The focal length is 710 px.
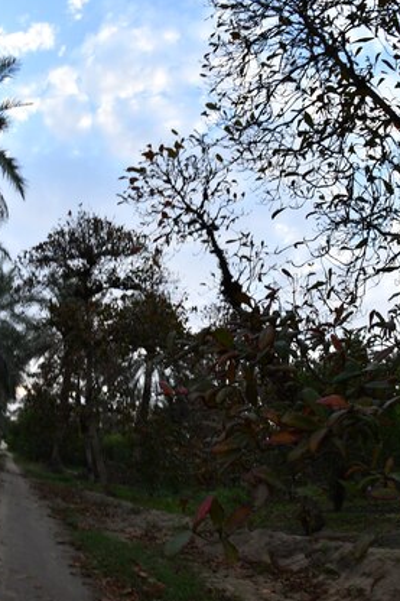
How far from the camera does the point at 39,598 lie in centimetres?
650

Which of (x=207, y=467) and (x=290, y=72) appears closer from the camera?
(x=207, y=467)

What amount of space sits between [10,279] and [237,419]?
3135cm

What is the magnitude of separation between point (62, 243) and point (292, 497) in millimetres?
24153

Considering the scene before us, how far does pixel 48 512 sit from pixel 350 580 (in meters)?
8.04

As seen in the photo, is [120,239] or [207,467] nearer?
[207,467]

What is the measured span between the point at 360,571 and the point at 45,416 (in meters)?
17.2

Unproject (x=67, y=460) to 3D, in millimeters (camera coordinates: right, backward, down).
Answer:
(-8360, -44690, 10021)

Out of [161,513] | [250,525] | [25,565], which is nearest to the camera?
[250,525]

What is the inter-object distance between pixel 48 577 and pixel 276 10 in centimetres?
609

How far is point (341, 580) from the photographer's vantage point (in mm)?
8684

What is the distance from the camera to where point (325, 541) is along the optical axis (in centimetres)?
1143

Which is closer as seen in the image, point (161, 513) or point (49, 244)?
point (161, 513)

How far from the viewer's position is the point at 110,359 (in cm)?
2140

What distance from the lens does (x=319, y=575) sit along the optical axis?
945cm

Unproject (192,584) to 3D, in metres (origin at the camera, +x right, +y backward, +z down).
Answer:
(-0.08, -8.01, 3.17)

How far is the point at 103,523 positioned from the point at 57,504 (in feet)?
9.36

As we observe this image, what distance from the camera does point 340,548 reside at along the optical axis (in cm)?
1046

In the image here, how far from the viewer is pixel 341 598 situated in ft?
25.6

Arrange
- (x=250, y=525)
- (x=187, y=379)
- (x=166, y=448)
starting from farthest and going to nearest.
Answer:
1. (x=166, y=448)
2. (x=187, y=379)
3. (x=250, y=525)

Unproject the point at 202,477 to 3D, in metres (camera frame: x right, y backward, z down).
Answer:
(0.01, -2.87, 0.71)

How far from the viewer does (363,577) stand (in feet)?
27.0

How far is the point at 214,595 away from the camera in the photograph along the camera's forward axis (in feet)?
25.0
